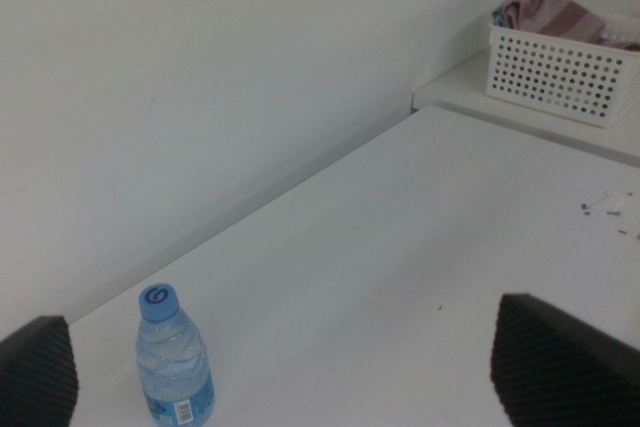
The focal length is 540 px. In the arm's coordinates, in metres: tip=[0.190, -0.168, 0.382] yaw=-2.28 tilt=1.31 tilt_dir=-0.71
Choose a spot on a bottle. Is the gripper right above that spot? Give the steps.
Bottle: pixel (172, 356)
Spot straight below the gripper: below the picture
Offset right in the picture ~ -0.091 m
Offset up in the picture ~ 0.223 m
Picture right, in the arm's axes = (cos(yaw), sin(yaw)) = (cos(-2.28), sin(-2.28)) = (-0.651, -0.759)
Picture up, in the arm's axes = (-sin(yaw), cos(yaw)) = (0.759, -0.651)
Move = offset right * picture right + offset up * picture up = -0.091 * (-0.651, -0.759) + 0.223 * (0.759, -0.651) = (0.228, -0.076) m
New position = tip + move = (0.190, -0.168) + (0.228, -0.076) = (0.418, -0.244) m
Length of the move = sqrt(0.228**2 + (-0.076)**2) = 0.240 m
Lined up (within 0.02 m)? 0.240 >= 0.02, so no
